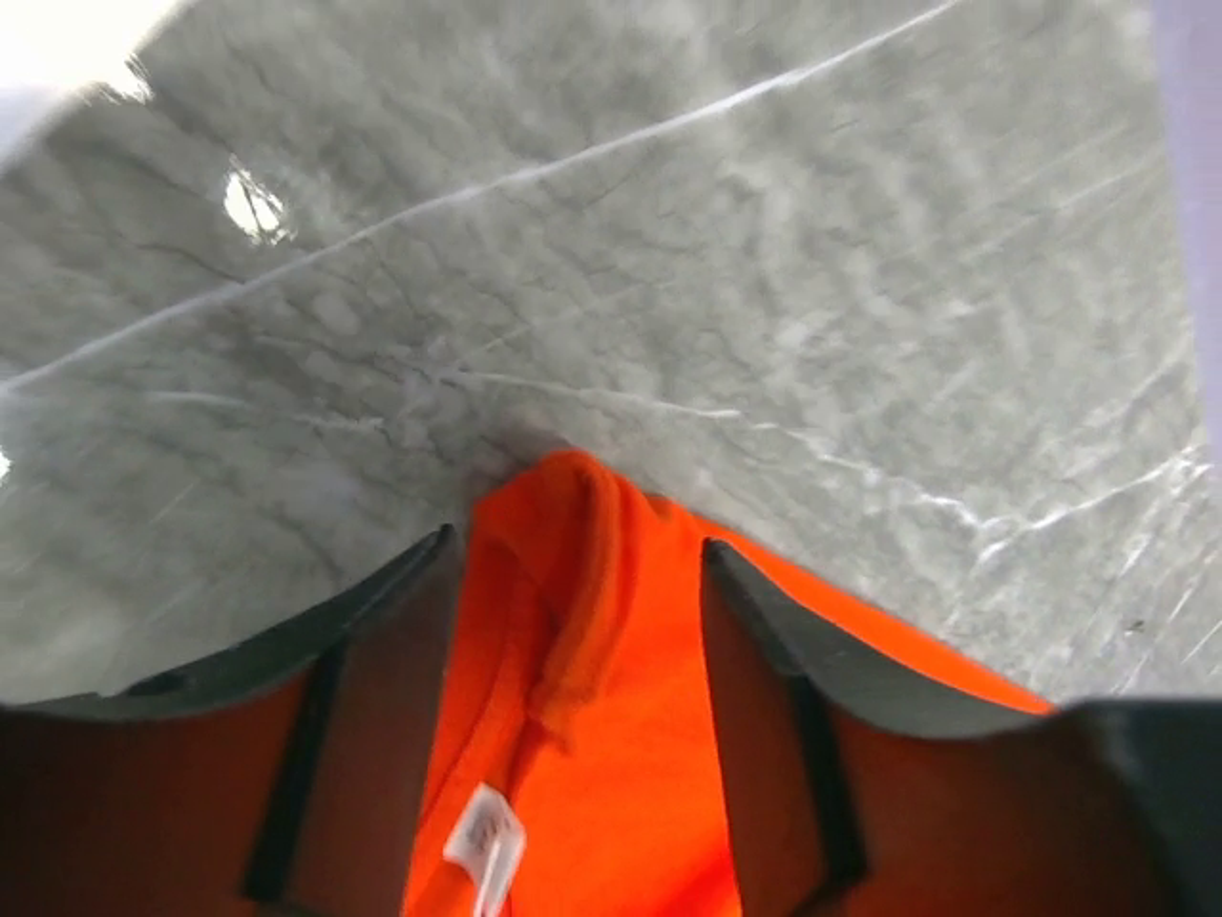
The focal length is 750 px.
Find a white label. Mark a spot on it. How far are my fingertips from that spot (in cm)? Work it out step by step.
Where the fingertips would meet: at (578, 552), depth: about 14.9 cm
White label: at (485, 845), depth: about 21.5 cm
Ahead = object depth - fingertip depth = 21.5 - 14.9 = 6.6 cm
Right of the fingertips: about -3.0 cm
Down from the fingertips: about 9.3 cm
Distance = sqrt(ahead^2 + right^2 + down^2) = sqrt(6.6^2 + (-3.0)^2 + 9.3^2) = 11.8 cm
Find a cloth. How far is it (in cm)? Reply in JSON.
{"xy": [575, 702], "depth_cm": 20.2}
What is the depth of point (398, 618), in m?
0.107
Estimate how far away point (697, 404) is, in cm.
21.6
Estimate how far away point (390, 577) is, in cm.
11.7
